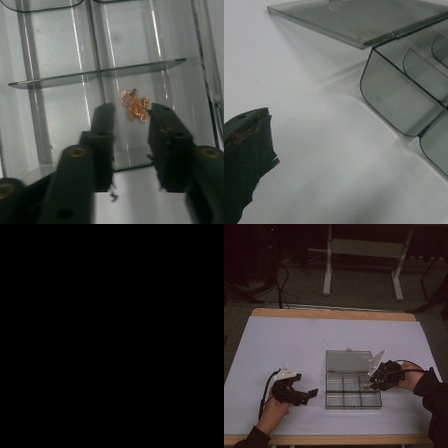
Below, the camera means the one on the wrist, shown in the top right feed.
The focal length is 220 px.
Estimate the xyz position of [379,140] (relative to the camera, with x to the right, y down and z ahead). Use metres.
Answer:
(0.031, 0.020, 0.157)

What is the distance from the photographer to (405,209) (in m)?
0.130

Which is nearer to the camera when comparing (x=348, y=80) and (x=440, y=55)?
(x=348, y=80)

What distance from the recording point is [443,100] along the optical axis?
19.6cm

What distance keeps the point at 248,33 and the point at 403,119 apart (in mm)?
149

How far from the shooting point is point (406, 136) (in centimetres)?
16.3

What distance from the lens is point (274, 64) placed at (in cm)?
18.3

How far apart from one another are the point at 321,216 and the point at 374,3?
0.268m

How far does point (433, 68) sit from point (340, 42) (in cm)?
10.1

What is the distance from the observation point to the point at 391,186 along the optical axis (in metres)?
0.138

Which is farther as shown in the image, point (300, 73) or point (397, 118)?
point (300, 73)

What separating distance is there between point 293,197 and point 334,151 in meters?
0.038

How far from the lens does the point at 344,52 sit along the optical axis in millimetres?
212

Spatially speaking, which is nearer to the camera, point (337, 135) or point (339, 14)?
point (337, 135)

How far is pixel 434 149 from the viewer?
14.6 cm

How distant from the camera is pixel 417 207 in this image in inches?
5.19

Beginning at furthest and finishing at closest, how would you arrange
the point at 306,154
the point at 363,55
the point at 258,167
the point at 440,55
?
the point at 440,55 → the point at 363,55 → the point at 306,154 → the point at 258,167

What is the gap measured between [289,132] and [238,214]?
0.264 ft

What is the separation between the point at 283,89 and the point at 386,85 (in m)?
0.075

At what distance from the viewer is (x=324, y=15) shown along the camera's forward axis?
24.5 centimetres

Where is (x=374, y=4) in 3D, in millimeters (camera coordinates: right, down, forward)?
(51, -141, 289)

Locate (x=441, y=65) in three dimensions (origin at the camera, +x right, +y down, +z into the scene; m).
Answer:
(0.114, -0.050, 0.232)

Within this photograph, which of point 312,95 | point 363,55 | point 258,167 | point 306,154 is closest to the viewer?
point 258,167
